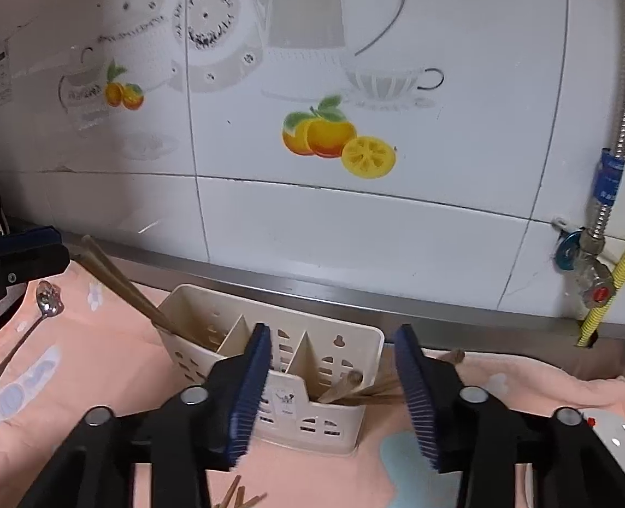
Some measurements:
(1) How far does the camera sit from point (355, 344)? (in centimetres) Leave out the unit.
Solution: 27.8
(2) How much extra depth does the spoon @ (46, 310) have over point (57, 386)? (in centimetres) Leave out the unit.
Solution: 10.5
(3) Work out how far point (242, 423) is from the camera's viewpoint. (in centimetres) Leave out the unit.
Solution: 8.1
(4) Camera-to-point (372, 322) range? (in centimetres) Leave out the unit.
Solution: 33.2
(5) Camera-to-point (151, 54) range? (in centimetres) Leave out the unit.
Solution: 26.7
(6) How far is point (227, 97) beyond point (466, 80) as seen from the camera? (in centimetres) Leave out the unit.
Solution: 6.1
